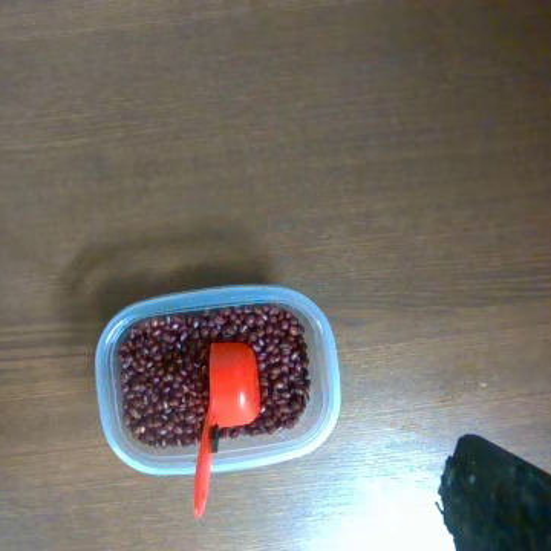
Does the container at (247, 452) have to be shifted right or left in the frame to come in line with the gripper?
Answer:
Left
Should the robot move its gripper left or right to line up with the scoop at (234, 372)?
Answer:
Right
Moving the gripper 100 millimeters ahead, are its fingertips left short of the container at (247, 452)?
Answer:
Yes
